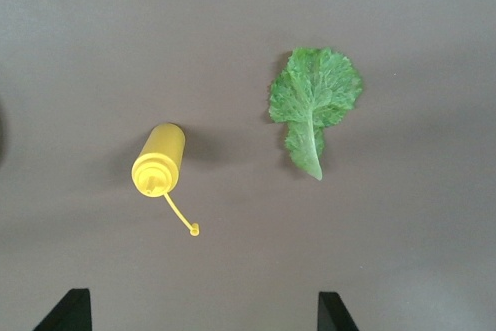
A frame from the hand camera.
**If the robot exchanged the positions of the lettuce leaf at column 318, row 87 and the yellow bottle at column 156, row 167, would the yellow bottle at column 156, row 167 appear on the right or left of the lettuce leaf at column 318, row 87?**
right

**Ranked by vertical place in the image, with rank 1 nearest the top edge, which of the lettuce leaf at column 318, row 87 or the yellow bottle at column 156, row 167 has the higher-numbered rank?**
the yellow bottle

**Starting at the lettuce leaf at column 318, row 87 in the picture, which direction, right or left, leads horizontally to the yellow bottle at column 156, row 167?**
left

